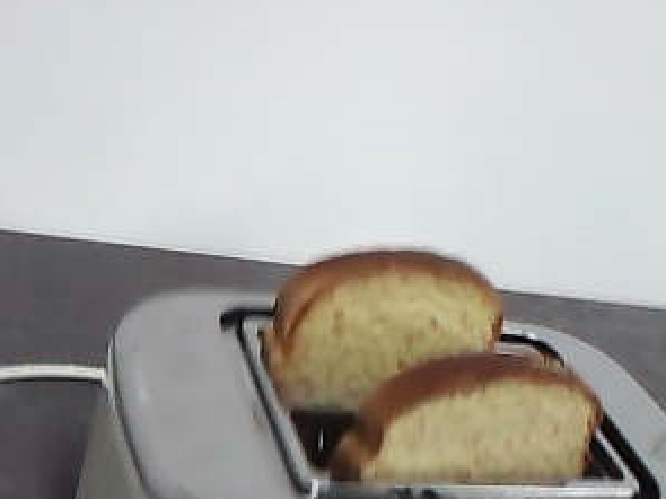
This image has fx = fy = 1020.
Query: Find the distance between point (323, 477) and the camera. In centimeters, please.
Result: It's about 36 centimeters away.
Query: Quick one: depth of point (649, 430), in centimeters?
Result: 45 centimeters.
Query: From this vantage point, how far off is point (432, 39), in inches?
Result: I'd say 33 inches.
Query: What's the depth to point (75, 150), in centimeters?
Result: The depth is 79 centimeters.
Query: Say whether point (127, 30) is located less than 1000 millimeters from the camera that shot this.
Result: Yes.
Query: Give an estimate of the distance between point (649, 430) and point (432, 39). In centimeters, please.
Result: Roughly 46 centimeters in a straight line.
